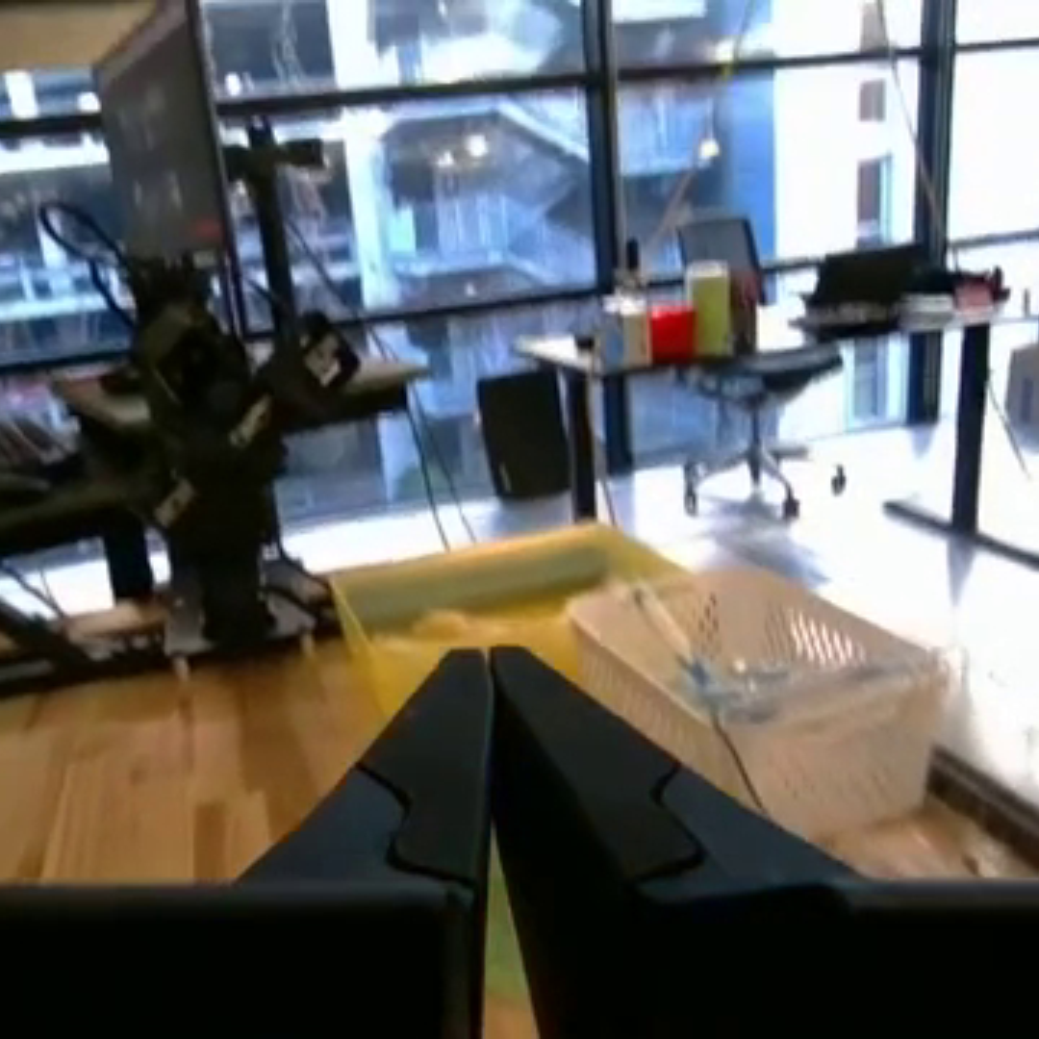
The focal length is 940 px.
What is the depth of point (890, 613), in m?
2.650
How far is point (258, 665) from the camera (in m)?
0.778
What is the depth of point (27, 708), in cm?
74.0
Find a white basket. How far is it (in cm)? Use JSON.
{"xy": [832, 737], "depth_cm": 45.5}
